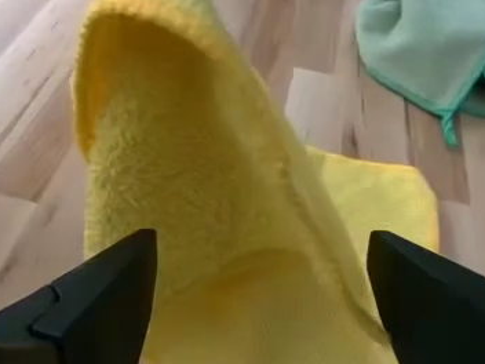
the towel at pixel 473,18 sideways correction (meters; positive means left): -0.172
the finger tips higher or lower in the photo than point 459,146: lower
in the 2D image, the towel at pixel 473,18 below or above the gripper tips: above
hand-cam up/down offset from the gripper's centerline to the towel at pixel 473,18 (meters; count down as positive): -0.052
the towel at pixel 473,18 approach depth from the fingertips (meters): 0.259
